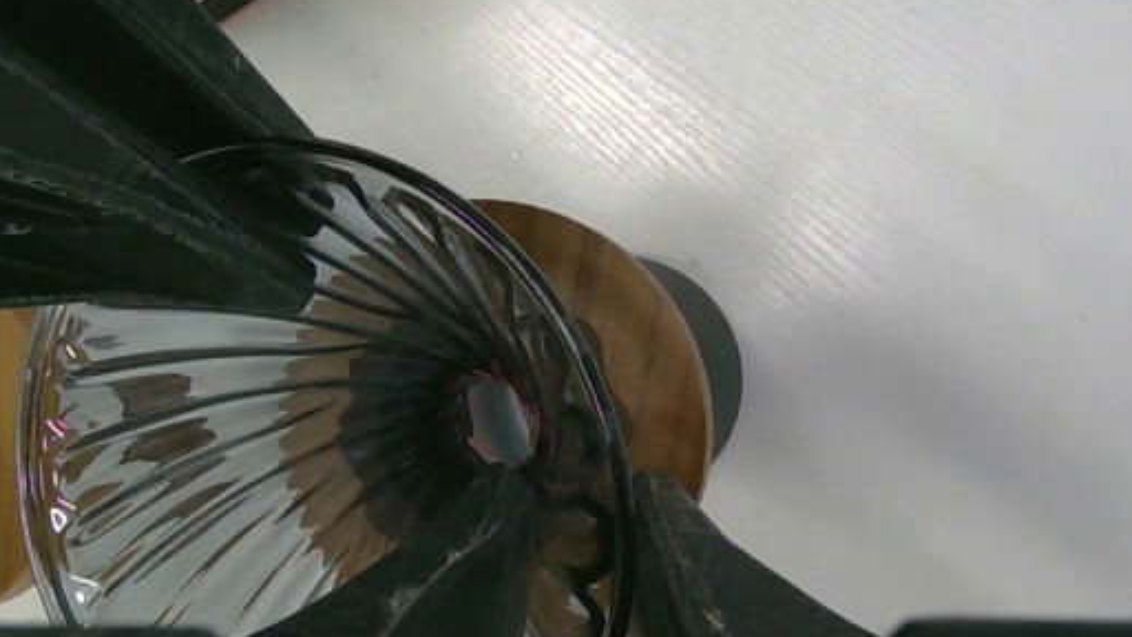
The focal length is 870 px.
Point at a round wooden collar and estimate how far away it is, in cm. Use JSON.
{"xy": [637, 332], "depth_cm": 18.1}
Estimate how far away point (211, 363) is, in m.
0.17
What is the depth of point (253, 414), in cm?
17.3
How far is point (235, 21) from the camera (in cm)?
36.1
